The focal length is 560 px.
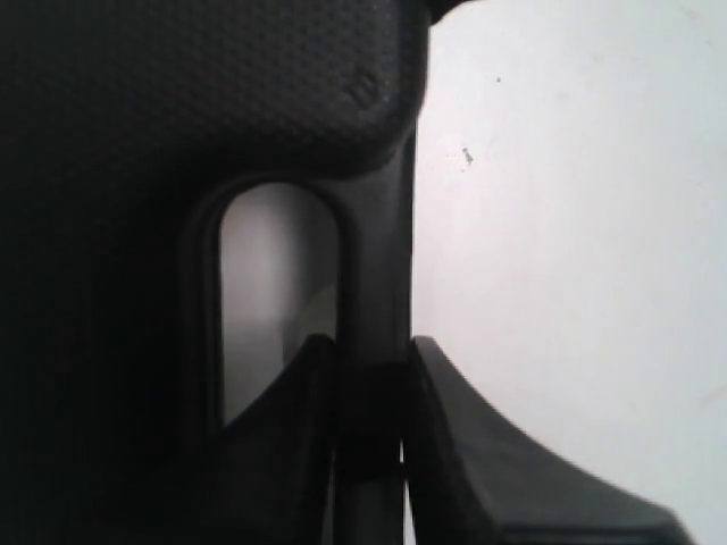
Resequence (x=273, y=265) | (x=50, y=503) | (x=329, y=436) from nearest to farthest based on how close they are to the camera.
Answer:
1. (x=329, y=436)
2. (x=50, y=503)
3. (x=273, y=265)

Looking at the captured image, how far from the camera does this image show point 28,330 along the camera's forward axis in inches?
3.64

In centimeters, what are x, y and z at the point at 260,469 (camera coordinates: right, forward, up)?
(-1.2, 6.6, -2.6)

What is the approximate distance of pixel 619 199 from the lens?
14.7 cm

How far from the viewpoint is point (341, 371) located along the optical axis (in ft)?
0.333

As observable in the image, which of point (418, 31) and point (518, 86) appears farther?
point (518, 86)

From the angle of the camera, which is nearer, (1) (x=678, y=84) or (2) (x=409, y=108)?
(2) (x=409, y=108)

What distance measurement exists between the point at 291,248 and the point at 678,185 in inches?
4.05

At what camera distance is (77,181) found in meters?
0.088

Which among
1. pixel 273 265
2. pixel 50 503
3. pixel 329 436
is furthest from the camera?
pixel 273 265

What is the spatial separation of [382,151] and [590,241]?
0.262 feet

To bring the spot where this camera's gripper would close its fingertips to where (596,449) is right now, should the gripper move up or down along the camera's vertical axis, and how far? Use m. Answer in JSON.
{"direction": "down", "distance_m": 0.022}

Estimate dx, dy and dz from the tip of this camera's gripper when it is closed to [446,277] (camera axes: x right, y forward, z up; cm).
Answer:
(2.0, 2.4, 2.7)

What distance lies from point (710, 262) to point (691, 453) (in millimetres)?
57

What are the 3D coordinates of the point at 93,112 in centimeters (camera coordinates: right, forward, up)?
(-4.1, 8.6, 2.1)

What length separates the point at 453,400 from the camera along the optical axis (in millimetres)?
89

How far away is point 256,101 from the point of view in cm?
8.7

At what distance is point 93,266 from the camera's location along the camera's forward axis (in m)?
0.092

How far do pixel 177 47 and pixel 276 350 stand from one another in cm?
7.8

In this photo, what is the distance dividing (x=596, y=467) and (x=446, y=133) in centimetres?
10.4

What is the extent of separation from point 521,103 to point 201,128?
0.275ft

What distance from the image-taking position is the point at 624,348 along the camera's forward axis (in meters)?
0.155

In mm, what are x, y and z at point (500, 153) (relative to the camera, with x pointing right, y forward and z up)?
(34, 140, 24)

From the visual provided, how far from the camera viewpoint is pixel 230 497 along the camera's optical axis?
0.189 ft

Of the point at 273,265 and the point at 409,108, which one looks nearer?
the point at 409,108

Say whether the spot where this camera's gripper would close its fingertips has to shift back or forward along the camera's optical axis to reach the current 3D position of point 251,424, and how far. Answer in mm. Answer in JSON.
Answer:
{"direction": "back", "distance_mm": 40}

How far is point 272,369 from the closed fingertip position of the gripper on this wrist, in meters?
0.032
